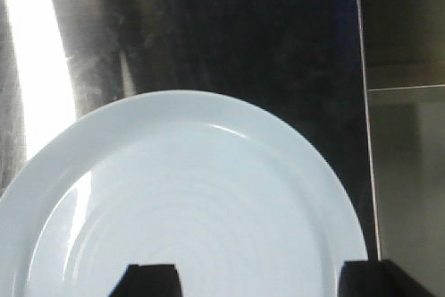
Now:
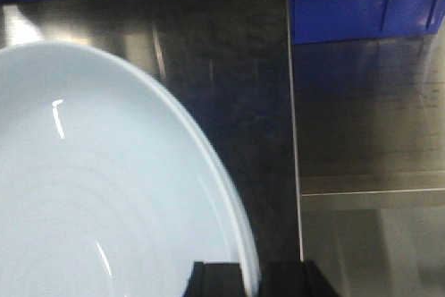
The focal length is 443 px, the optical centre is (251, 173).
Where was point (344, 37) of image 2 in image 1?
out of view
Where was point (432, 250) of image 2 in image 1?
out of view
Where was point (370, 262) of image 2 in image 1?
[399, 145]
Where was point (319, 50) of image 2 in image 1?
out of view
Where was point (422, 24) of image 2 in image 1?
out of view
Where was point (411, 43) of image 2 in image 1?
out of view
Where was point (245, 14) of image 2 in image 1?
out of view
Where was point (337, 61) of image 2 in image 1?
out of view
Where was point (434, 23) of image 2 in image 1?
out of view
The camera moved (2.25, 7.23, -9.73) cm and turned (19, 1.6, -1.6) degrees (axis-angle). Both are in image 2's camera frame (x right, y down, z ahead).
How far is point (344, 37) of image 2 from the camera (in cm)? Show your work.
Match in image 1: out of view, so can't triangulate
Depth by eye ≈ 100.2 cm
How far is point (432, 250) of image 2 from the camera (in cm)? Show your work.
Match in image 1: out of view, so can't triangulate
Depth by eye ≈ 117.9 cm
